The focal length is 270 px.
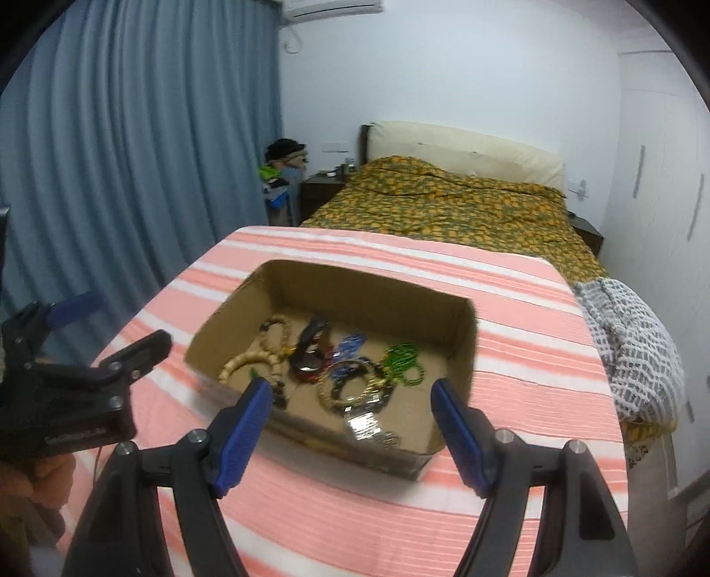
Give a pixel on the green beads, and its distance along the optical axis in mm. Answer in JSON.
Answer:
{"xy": [404, 360], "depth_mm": 337}

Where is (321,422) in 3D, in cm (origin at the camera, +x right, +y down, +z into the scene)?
(-3.2, 13.1, 28.7)

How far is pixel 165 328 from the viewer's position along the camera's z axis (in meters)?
0.408

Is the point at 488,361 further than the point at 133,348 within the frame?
Yes

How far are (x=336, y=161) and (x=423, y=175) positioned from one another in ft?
3.038

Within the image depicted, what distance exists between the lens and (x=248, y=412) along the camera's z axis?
0.308 feet

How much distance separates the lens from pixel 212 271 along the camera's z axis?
54.7 centimetres

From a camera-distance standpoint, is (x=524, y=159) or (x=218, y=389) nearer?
(x=218, y=389)

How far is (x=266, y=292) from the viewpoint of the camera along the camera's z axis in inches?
15.67

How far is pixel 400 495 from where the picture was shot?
220 millimetres

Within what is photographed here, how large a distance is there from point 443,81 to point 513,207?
1.156m

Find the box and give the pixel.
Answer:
(467, 351)

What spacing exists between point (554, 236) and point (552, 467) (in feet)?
6.087

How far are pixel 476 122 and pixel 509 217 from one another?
884 mm

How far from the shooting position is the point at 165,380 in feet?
1.067

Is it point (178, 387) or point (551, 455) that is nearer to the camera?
point (551, 455)

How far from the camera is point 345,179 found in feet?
7.145

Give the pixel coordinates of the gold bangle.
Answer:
[351, 387]

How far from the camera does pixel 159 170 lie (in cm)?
108.7

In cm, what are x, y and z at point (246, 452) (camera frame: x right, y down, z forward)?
(-3.8, 5.4, 8.5)
